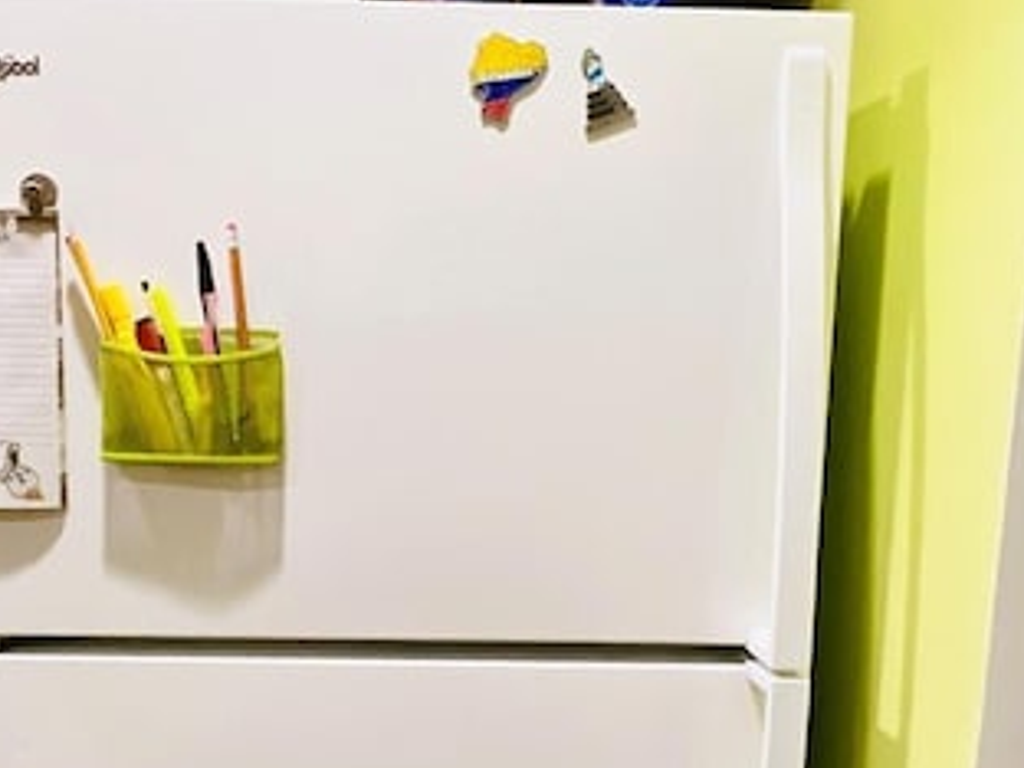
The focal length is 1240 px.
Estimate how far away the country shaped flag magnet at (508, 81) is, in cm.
97.0
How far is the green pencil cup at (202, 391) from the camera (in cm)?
99.5
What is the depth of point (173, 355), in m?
0.98
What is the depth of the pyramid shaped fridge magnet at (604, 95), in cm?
97.7
